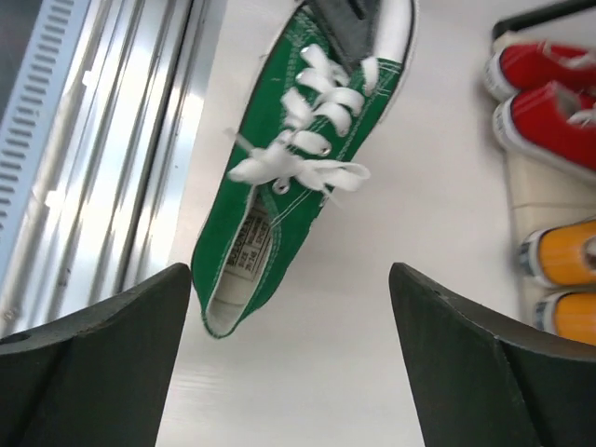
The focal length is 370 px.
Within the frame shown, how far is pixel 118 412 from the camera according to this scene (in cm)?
8.7

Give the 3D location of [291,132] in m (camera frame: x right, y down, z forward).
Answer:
(-0.004, -0.054, 0.210)

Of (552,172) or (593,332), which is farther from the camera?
(552,172)

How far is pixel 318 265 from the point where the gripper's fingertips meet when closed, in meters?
0.24

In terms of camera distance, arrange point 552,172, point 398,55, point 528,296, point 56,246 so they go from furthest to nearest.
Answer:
point 552,172
point 528,296
point 56,246
point 398,55

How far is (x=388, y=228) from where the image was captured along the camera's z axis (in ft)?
1.36

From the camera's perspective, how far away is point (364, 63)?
0.737 feet

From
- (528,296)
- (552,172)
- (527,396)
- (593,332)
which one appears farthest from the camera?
(552,172)

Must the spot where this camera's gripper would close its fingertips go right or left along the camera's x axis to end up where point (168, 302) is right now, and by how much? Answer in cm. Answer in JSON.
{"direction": "left", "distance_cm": 3.9}

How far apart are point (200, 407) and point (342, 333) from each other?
0.508 feet

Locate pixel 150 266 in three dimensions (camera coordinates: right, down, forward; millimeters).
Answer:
(-140, 38, 346)

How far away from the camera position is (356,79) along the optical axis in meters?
0.22

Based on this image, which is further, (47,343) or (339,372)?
(339,372)

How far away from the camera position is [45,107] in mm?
342

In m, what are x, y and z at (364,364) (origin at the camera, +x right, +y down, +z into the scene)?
(0.070, 0.145, 0.383)

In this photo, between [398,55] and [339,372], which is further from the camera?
[339,372]

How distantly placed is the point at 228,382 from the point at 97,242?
0.18 meters

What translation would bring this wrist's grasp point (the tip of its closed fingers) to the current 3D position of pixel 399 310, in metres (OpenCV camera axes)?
(0.041, 0.011, -0.015)

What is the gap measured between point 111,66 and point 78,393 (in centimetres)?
38.0

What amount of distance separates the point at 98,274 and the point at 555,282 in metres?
0.46

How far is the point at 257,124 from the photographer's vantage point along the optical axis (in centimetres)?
22.6

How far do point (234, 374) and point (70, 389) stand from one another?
11.92 inches

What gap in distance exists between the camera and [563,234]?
385mm

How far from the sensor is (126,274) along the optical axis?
1.118 ft

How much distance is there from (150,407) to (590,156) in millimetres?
516

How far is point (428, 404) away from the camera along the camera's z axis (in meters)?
0.10

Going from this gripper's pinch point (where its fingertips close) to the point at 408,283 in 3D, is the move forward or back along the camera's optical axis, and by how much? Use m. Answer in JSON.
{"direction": "back", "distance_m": 0.024}
